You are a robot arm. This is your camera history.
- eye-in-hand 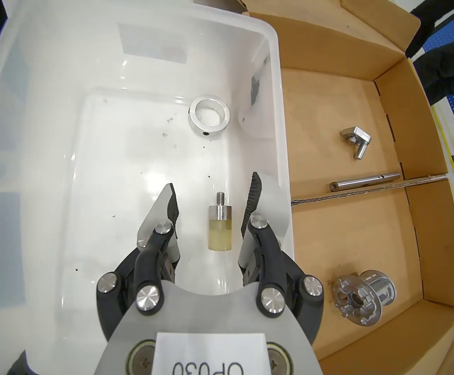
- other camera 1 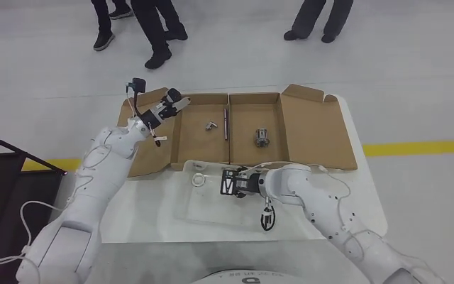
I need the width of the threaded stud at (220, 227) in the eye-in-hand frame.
2.4 cm.
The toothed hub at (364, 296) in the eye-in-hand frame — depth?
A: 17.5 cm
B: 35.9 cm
A
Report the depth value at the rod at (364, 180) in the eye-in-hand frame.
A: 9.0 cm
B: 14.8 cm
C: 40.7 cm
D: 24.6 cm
D
